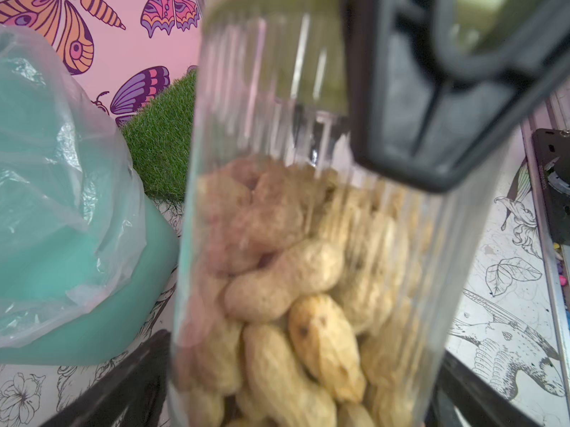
1. Give me the depth of pixel (82, 254). I need it in cm. Round it. Tell me briefly.
The camera is separated from pixel (82, 254) by 19 centimetres.
2. Hey, which is nearer the camera, pixel (111, 286) or pixel (48, 219)? Tell me briefly.
Of the two, pixel (111, 286) and pixel (48, 219), the one nearest the camera is pixel (48, 219).
3. what depth is pixel (525, 257) at
I need it in cm. Round it. Tell me briefly.
The distance between the lens and pixel (525, 257) is 29 centimetres.
